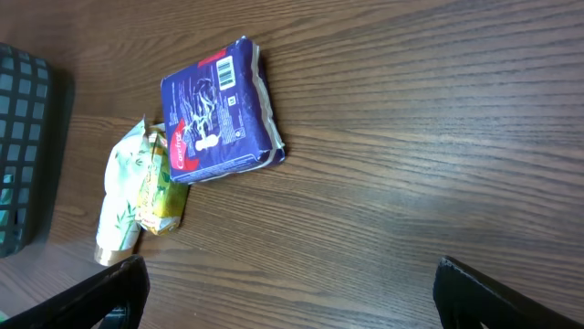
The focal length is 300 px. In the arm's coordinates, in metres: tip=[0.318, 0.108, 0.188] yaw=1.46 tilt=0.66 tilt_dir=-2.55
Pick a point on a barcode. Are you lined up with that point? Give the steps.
Barcode: at (225, 73)
Where the gripper would land if lowered vertically: (386, 213)
Offset right in the picture ≈ -0.144 m
Offset up in the picture ≈ 0.136 m
Picture right, in the arm's axes = (cos(yaw), sin(yaw)) = (cos(1.46), sin(1.46)) = (0.111, 0.994)
Picture up, in the arm's axes = (-sin(yaw), cos(yaw)) = (-0.994, 0.111)
Move = offset right × picture right + offset up × picture up = -0.144 × (0.111, 0.994) + 0.136 × (-0.994, 0.111) = (-0.151, -0.128) m
New position = tip + move = (0.318, 0.108) + (-0.151, -0.128) = (0.167, -0.020) m
Length of the move = √((-0.151)² + (-0.128)²) = 0.198 m
Lined up (within 0.02 m)? 0.198 ≥ 0.02, so no
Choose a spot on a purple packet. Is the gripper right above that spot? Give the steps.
Purple packet: at (222, 132)
Where the gripper would land if lowered vertically: (386, 213)
Offset right in the picture ≈ -0.147 m
Offset up in the picture ≈ 0.076 m
Picture right, in the arm's axes = (cos(yaw), sin(yaw)) = (cos(1.46), sin(1.46)) = (0.111, 0.994)
Picture up, in the arm's axes = (-sin(yaw), cos(yaw)) = (-0.994, 0.111)
Move = offset right × picture right + offset up × picture up = -0.147 × (0.111, 0.994) + 0.076 × (-0.994, 0.111) = (-0.092, -0.138) m
New position = tip + move = (0.318, 0.108) + (-0.092, -0.138) = (0.226, -0.030) m
Length of the move = √((-0.092)² + (-0.138)²) = 0.166 m
Lined up (within 0.02 m)? 0.166 ≥ 0.02, so no
